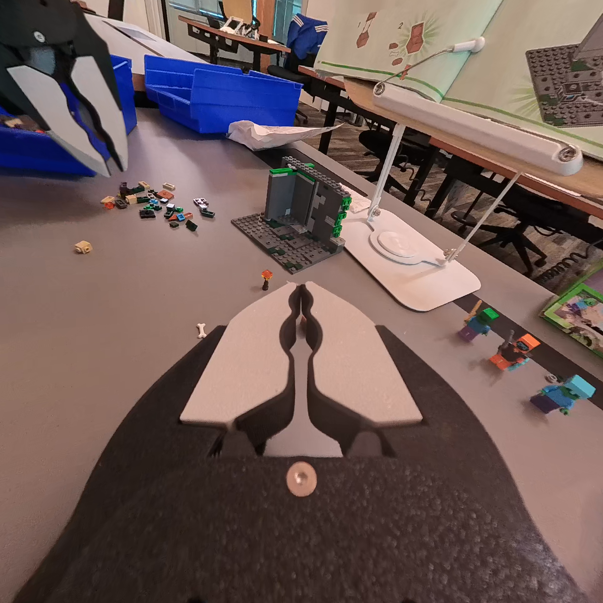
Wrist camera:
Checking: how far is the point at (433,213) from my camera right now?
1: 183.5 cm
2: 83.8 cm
1
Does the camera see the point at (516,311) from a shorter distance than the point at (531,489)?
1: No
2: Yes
1
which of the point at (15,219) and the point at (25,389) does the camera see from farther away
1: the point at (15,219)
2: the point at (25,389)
1
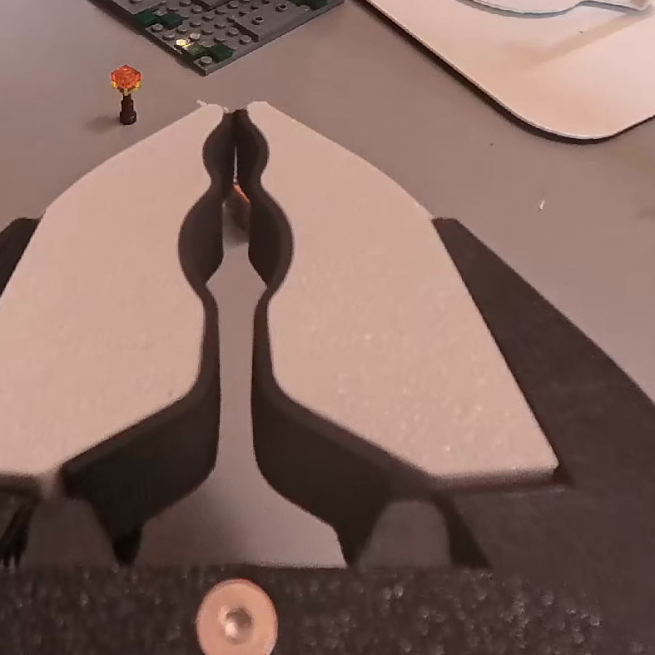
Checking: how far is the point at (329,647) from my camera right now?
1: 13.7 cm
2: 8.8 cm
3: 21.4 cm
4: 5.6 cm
4
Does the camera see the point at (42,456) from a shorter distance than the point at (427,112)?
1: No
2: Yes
2
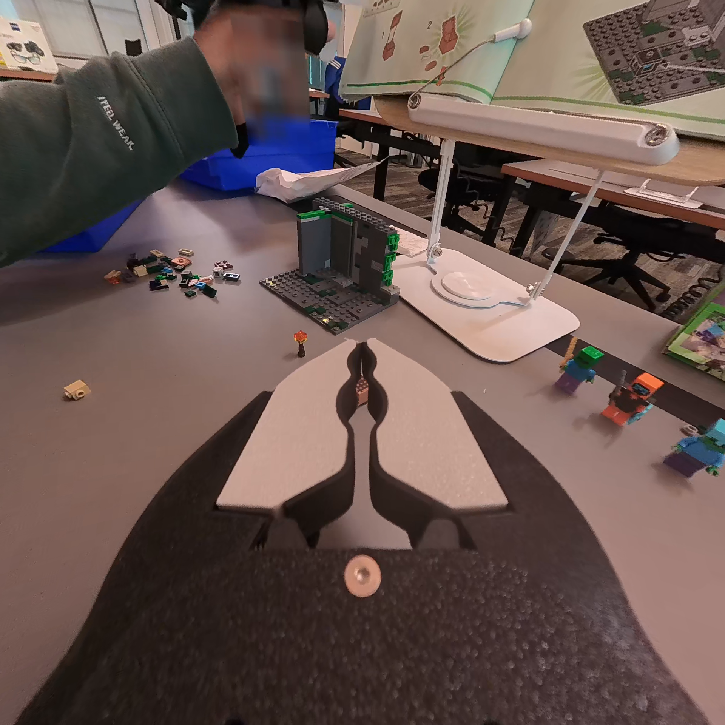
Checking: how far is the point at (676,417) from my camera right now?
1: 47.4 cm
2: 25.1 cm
2
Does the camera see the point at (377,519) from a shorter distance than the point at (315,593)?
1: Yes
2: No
2
